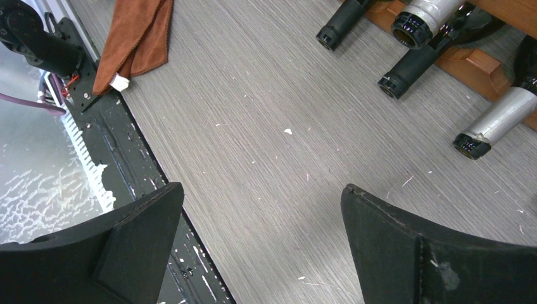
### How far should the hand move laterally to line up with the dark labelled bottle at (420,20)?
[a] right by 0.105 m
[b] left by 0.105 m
[a]

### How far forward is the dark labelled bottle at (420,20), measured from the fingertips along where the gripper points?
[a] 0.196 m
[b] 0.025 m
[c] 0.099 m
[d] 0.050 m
[c]

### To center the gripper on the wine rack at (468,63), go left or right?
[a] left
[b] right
[b]

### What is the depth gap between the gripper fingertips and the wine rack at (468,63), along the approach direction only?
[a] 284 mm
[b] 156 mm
[b]

